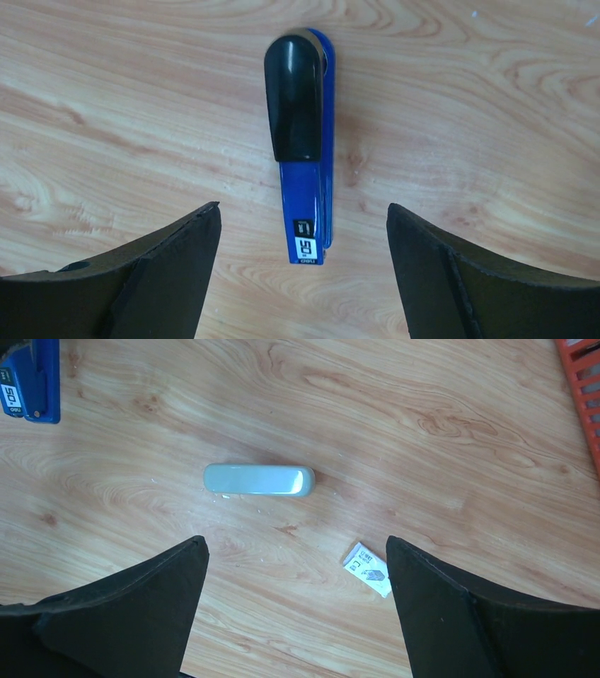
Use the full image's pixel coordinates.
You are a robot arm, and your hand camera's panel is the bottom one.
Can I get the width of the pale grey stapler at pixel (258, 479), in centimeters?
around 2.7 centimeters
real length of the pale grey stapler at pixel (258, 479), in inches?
around 4.1 inches
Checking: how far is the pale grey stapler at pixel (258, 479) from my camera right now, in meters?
around 0.275 meters
